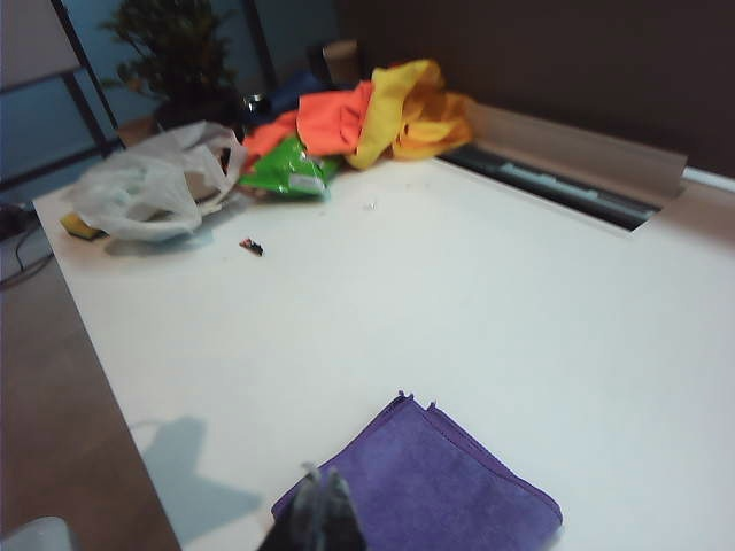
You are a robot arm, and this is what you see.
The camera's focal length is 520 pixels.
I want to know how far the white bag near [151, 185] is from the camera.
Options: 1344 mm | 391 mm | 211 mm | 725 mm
725 mm
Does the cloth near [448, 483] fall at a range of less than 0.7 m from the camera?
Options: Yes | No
Yes
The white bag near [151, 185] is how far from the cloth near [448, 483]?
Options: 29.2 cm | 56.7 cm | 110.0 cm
56.7 cm
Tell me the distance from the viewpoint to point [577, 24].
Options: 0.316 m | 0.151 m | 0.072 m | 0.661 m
0.661 m
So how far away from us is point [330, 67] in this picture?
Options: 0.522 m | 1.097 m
1.097 m
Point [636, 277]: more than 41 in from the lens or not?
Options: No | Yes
No
